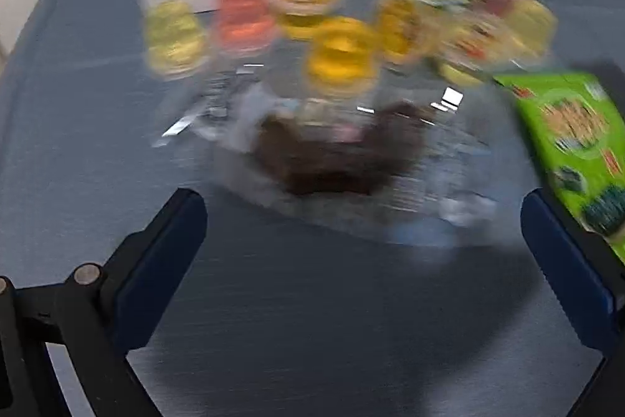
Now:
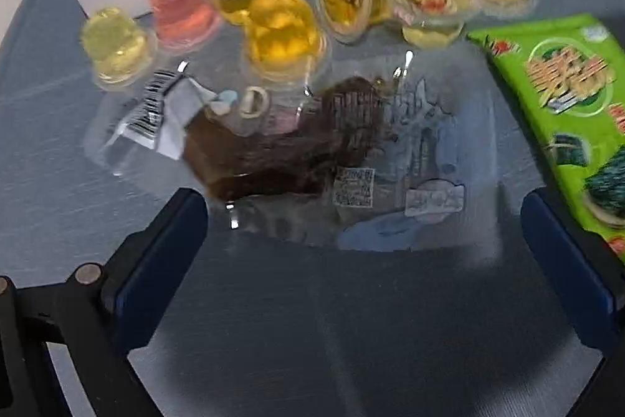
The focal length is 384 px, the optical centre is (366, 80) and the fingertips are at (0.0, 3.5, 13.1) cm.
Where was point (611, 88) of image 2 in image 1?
[605, 137]
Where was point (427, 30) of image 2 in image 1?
[465, 71]
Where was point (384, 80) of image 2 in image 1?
[426, 108]
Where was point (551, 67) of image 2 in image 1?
[560, 114]
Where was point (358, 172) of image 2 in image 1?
[405, 181]
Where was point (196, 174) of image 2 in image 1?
[266, 169]
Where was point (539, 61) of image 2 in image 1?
[551, 108]
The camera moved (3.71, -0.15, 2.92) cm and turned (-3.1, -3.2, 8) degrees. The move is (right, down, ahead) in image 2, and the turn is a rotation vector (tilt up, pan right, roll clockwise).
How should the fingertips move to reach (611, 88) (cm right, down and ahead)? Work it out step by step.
In image 1: (605, 137)
Lens distortion: too large to triangulate
Depth ≈ 14.7 cm
Right of the camera ≈ 11.0 cm
Down from the camera ≈ 0.4 cm
From the fingertips = (right, down, depth) - fingertips = (11.0, 0.4, 14.7) - (0.0, 3.5, 13.1) = (11.0, -3.1, 1.6) cm
Is that point where the fingertips would close? no
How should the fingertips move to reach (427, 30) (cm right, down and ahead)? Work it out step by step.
In image 1: (465, 71)
Lens distortion: small
With the camera's turn undone = (465, 71) rotated by (3.1, 3.2, -8) degrees = (485, 34)
Disparity in x = 485 - 427 = 58 px
Pixels from centre = 485 - 366 = 119 px
Depth = (focal length × move right - pixels from centre × move ahead) / disparity = (384 × 3.71 - 119 × 2.92) / 58 = (1424.64 - 347.48) / 58 = 1077.16 / 58 = 18.6 cm
Right of the camera = (x - centre x) × depth / focal length = (427 - 366) × 18.6 / 384 = 3.0 cm
Down from the camera = (y - centre y) × depth / focal length = (30 - 80) × 18.6 / 384 = -2.4 cm
From the fingertips = (right, down, depth) - fingertips = (3.0, -2.4, 18.6) - (0.0, 3.5, 13.1) = (3.0, -5.9, 5.5) cm
Is that point where the fingertips would close? no
